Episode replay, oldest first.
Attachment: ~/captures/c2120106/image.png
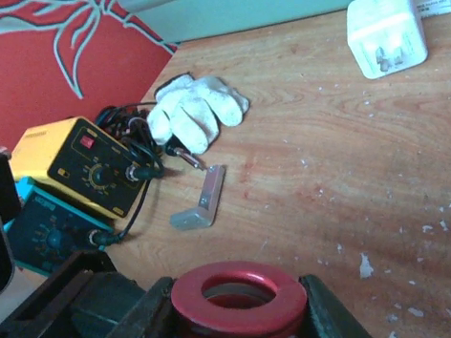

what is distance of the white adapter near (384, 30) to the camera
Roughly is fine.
12 inches
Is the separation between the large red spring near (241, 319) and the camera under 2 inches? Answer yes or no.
no
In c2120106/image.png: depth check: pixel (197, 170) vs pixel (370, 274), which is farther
pixel (197, 170)
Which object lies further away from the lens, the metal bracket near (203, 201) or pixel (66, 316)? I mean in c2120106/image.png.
the metal bracket near (203, 201)
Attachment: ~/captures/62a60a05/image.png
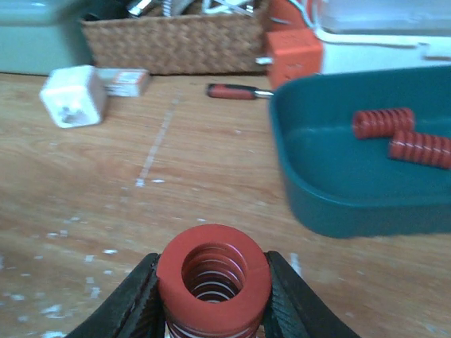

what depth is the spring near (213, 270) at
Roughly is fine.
4 inches
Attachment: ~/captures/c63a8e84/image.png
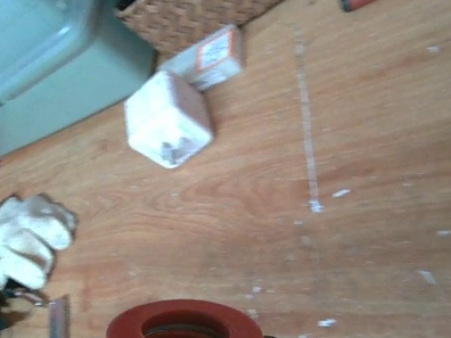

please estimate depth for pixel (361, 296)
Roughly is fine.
10 inches
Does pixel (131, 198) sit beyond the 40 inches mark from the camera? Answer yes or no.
no
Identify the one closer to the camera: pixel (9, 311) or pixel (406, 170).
pixel (406, 170)
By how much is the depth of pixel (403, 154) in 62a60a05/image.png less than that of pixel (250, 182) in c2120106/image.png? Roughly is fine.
3 inches
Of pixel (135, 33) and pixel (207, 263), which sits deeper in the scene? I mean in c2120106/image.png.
pixel (135, 33)
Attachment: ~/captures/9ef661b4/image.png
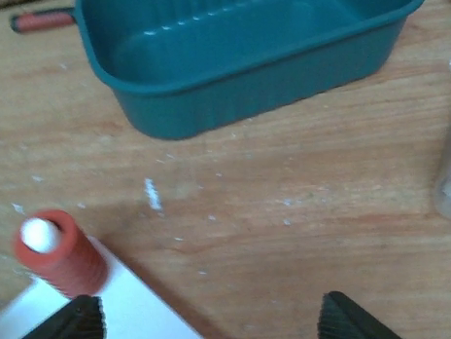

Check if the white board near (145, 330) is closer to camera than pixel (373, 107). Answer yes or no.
yes
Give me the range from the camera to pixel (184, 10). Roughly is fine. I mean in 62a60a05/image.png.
18 inches
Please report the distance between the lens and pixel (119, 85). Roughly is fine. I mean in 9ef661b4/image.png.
9 inches
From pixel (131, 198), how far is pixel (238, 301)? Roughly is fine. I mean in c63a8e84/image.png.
7 inches
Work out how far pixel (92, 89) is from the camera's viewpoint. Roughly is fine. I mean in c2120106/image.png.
26 inches
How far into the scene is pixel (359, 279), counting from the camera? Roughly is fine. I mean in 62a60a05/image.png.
9 inches
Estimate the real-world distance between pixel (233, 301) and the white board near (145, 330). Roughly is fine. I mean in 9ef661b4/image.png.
2 inches
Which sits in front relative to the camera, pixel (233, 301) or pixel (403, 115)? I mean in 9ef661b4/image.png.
pixel (233, 301)
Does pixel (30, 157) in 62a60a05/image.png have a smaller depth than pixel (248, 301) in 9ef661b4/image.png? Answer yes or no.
no
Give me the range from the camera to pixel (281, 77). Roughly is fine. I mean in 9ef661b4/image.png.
10 inches
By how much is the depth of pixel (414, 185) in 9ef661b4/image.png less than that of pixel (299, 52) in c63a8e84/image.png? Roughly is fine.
5 inches
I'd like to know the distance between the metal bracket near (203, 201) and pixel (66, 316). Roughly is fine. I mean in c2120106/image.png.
11 inches
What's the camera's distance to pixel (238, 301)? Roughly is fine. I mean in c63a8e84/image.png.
12 inches
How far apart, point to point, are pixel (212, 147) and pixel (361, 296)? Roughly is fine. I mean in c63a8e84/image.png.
7 inches
